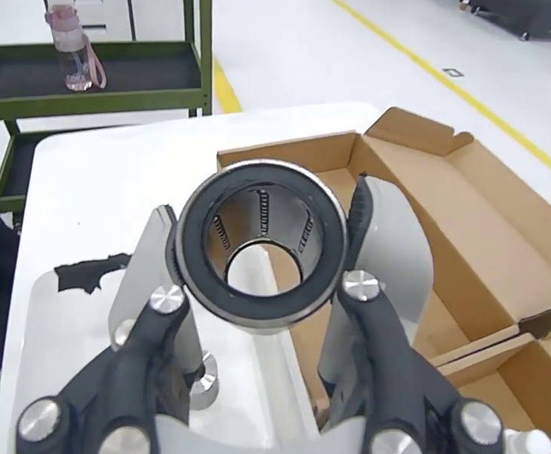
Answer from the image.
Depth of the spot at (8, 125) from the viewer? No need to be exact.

Roughly 114 cm from the viewpoint.

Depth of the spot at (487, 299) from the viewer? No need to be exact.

Roughly 36 cm from the viewpoint.

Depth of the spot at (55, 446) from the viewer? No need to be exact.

Roughly 7 cm from the viewpoint.

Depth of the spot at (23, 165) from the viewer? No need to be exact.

Roughly 108 cm from the viewpoint.

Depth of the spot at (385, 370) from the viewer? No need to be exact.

Roughly 7 cm from the viewpoint.

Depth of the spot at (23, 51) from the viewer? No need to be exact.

Roughly 103 cm from the viewpoint.

